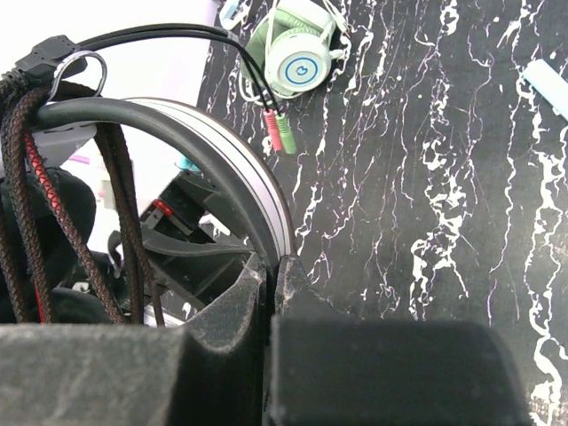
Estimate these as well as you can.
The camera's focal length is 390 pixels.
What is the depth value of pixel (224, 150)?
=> Looks like 0.130 metres.
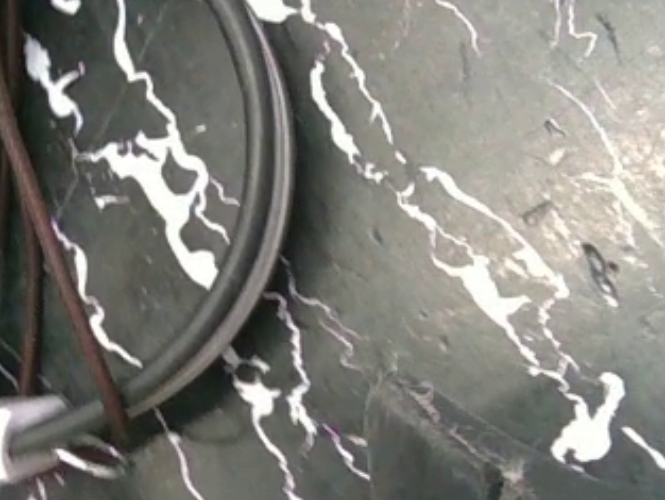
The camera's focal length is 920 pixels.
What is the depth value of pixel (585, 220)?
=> Looks like 0.221 metres.
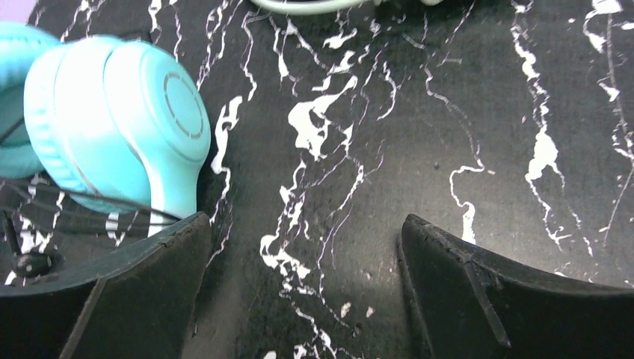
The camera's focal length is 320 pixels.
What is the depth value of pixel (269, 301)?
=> Looks like 0.163 metres.
